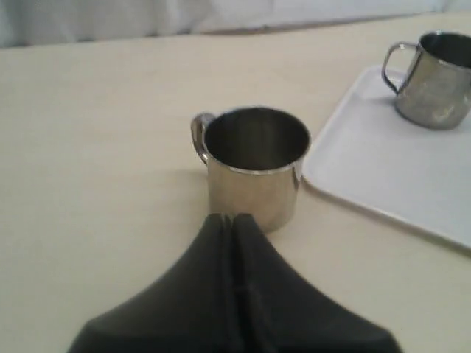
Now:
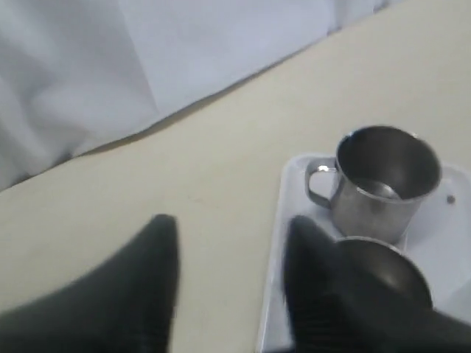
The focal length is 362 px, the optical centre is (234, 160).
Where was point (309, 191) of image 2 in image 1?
[385, 76]
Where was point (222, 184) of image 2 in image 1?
[307, 69]
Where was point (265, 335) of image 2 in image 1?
[318, 153]
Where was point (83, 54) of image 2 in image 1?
out of view
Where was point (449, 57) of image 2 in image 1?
out of view
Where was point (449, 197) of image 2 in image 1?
out of view
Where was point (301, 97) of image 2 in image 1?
[393, 33]
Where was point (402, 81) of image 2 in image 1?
out of view
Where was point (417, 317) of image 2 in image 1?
on the gripper
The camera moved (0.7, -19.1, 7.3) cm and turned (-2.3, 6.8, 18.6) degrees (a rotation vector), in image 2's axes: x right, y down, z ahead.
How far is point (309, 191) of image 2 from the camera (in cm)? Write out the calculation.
Same point in image 1: (385, 76)
Lens distortion: small
Corrected for the turn = (385, 76) rotated by (2.3, -6.8, -18.6) degrees = (303, 28)
Disparity in y = 28 - 191 = -163 px
Pixels from centre = 28 - 160 = -132 px
Depth = (focal length * move down - pixels from centre * move ahead) / disparity = (362 * (-19.1) - (-132) * 7.3) / (-163) = (-6914.2 - (-963.6)) / (-163) = -5950.6 / (-163) = 36.5 cm
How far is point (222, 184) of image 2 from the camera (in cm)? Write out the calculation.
Same point in image 1: (307, 69)
Lens distortion: small
Corrected for the turn = (307, 69) rotated by (2.3, -6.8, -18.6) degrees = (230, 43)
Disparity in y = 43 - 184 = -141 px
Pixels from centre = 43 - 160 = -117 px
Depth = (focal length * move down - pixels from centre * move ahead) / disparity = (362 * (-19.1) - (-117) * 7.3) / (-141) = (-6914.2 - (-854.1)) / (-141) = -6060.1 / (-141) = 43.0 cm
